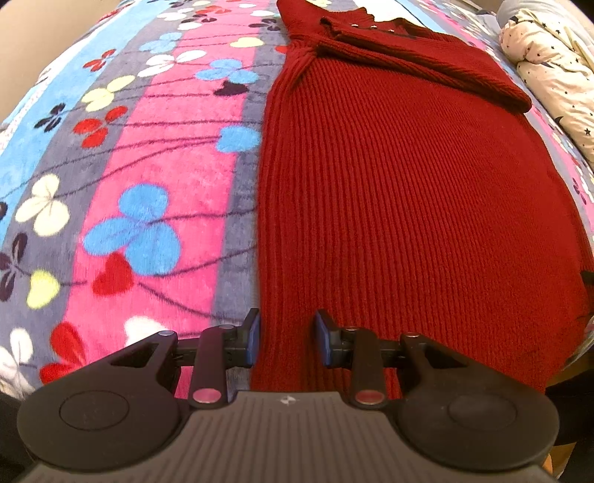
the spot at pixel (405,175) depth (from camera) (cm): 21.1
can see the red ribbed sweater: Yes
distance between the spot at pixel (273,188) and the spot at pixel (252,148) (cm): 5.0
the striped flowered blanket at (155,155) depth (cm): 20.0
